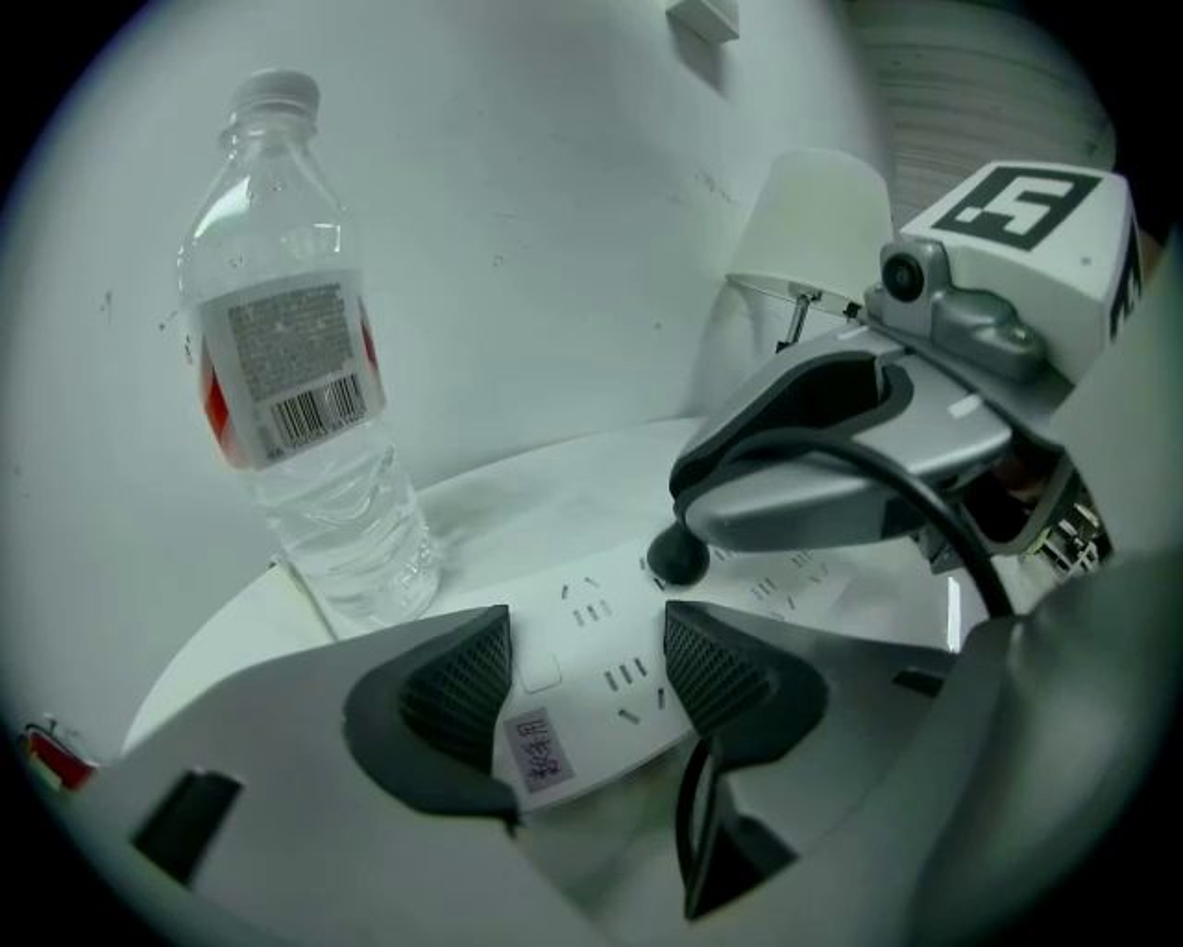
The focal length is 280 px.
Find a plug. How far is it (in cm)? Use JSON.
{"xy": [679, 553], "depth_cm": 10.9}
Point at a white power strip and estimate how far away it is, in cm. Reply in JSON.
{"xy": [609, 648], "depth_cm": 9.5}
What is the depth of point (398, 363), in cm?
17.1
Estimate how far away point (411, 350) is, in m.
0.173
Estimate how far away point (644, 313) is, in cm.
27.4
